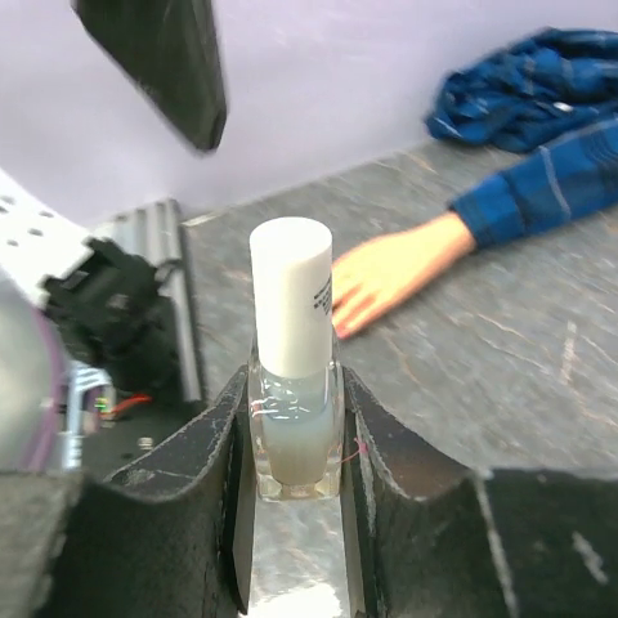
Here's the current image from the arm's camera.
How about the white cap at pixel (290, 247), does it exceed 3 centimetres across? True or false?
False
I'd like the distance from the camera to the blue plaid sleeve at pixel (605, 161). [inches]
19.6 inches
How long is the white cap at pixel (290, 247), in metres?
0.034 metres
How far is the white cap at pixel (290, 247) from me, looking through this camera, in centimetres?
9.2 centimetres
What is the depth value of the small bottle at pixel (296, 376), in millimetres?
108 millimetres
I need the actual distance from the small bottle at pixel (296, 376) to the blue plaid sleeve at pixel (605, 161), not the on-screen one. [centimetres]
51.8 centimetres
